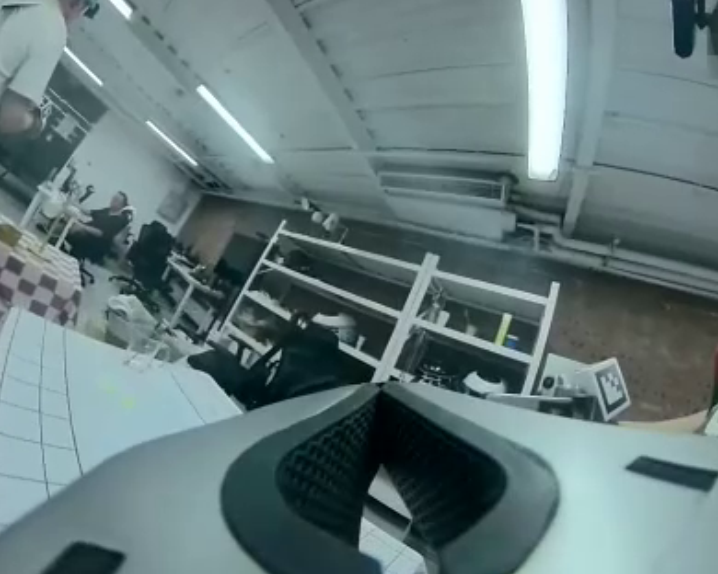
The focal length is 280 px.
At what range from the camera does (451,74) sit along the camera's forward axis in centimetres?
150.9

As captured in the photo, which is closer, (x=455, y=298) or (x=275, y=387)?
(x=275, y=387)

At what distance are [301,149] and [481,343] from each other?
10.090 feet

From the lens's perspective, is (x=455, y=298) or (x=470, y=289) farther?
(x=455, y=298)

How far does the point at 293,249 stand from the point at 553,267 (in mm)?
2979

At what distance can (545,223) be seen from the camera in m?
2.168

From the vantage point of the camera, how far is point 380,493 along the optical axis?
178.8cm

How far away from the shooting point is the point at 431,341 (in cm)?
261.3

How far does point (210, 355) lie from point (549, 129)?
271.9 centimetres

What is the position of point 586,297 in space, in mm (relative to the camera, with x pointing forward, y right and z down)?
(2160, 2121, 148)

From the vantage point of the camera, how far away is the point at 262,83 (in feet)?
7.833

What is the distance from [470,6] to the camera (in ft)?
3.344

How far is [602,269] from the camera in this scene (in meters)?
1.999

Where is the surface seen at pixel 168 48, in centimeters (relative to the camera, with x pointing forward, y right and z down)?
(223.9, -233.4, -273.1)

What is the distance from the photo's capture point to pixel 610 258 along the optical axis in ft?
6.287

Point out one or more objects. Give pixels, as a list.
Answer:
- table (56, 378)

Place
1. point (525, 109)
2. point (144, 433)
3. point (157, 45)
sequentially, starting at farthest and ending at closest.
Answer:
point (157, 45), point (525, 109), point (144, 433)

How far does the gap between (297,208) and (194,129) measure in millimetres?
2432
